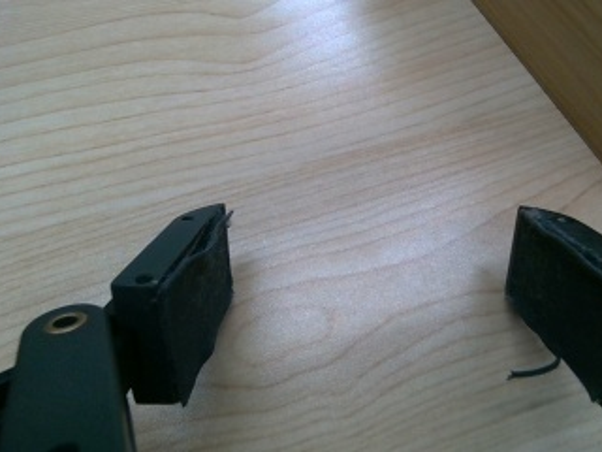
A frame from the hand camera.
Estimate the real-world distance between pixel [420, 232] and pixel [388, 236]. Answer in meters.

0.01 m

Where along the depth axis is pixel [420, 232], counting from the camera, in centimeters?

11 cm

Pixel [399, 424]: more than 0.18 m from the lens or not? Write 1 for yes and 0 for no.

0

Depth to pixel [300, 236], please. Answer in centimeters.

11 cm

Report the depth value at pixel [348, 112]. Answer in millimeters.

129 mm

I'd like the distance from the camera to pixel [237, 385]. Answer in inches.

4 in

